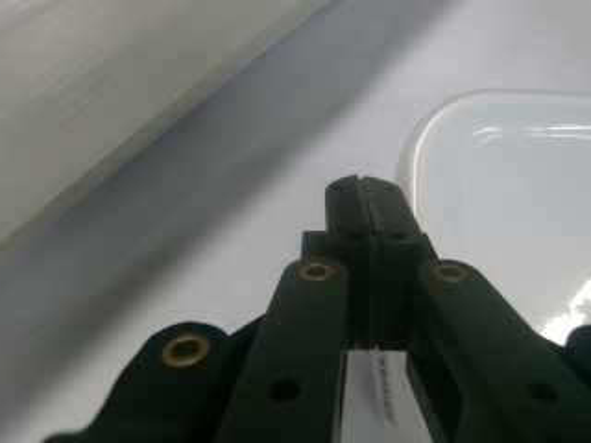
Tell me whether point (2,61) is closer to the camera than point (409,335). Return a boolean.
false
Is point (434,368) farther from the camera than point (26,364), or is it the other way around?
I think point (26,364).
Compute the norm of the vector from point (196,69) to point (2,61).
Looks like 7.1 cm.
Give me the depth of point (189,133).
Roughly 16.8 cm.
Let me know the depth of point (588,288).
About 16.6 cm from the camera.
How far off is point (196,69) from whoever took this picture?
Maybe 16.4 cm.
Estimate the distance that separates point (588,288) and point (409,335).
About 13.3 cm, straight-line.
